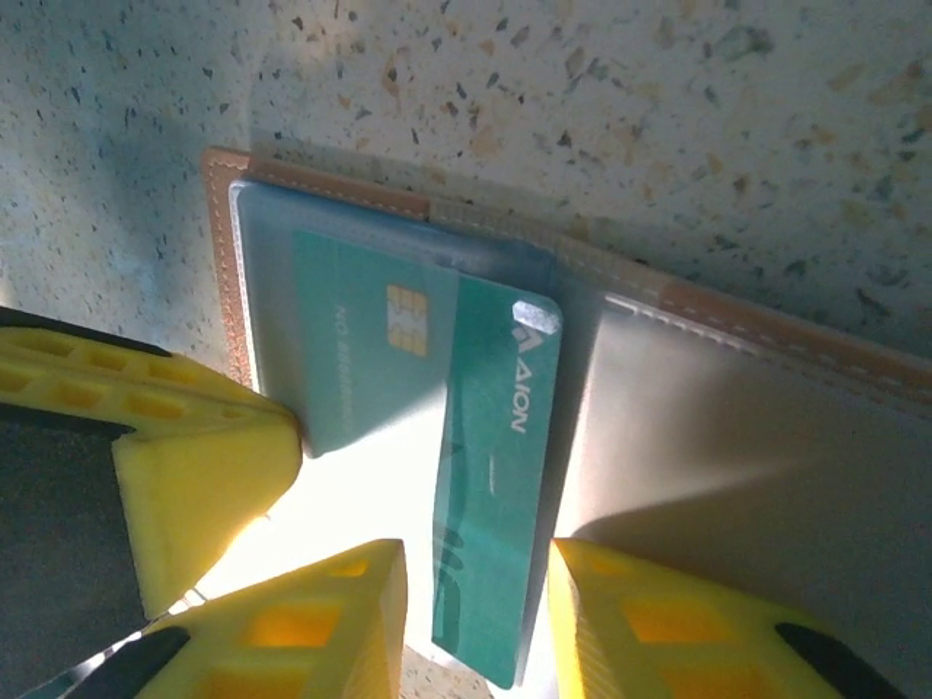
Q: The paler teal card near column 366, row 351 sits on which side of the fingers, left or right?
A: left
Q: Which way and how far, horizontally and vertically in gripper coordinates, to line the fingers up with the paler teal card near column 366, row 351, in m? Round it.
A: left: 0.02, up: 0.03
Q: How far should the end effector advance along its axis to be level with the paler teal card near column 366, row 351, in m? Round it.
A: 0.02
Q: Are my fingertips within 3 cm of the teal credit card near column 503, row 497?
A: yes
